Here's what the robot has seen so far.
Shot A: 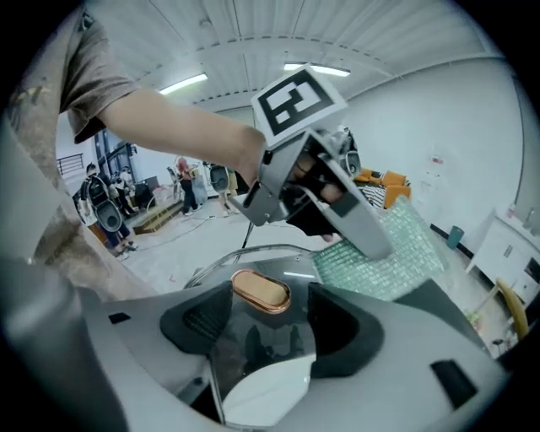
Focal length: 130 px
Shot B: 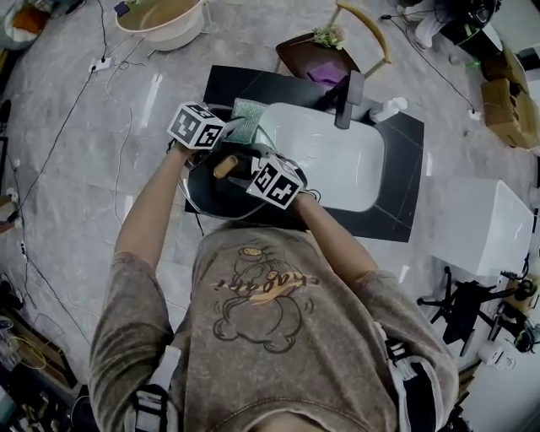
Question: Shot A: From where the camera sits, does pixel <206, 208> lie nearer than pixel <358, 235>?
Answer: No.

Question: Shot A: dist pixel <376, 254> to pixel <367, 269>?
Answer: About 0.021m, straight-line.

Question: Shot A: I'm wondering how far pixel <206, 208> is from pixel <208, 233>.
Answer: It's about 1.364m.

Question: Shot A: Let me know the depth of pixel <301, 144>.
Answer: 0.102m.

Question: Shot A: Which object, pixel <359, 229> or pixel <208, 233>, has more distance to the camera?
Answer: The farther one is pixel <208, 233>.

